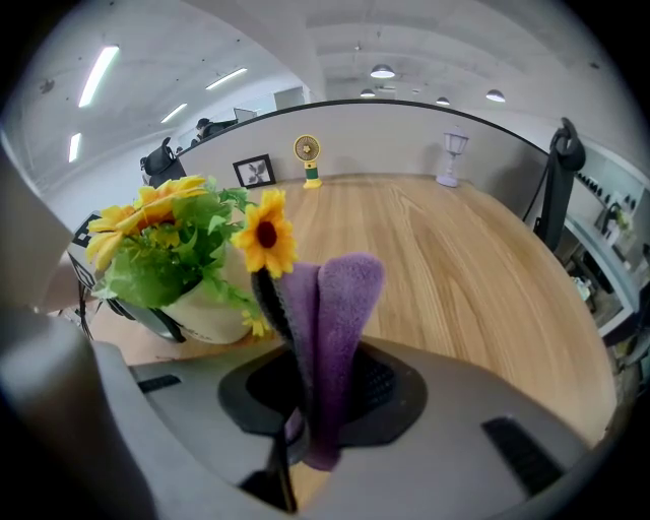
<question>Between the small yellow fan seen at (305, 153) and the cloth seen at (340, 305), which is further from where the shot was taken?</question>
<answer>Farther: the small yellow fan</answer>
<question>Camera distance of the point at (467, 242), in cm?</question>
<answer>20.6cm, roughly.</answer>
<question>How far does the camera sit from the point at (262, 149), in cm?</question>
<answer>Approximately 46.8cm.</answer>
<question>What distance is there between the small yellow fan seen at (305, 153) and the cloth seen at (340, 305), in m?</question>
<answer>I'd say 0.451m.</answer>
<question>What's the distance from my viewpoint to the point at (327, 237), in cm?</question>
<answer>Around 25.2cm.</answer>
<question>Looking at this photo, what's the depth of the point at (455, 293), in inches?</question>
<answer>Close to 5.9in.</answer>
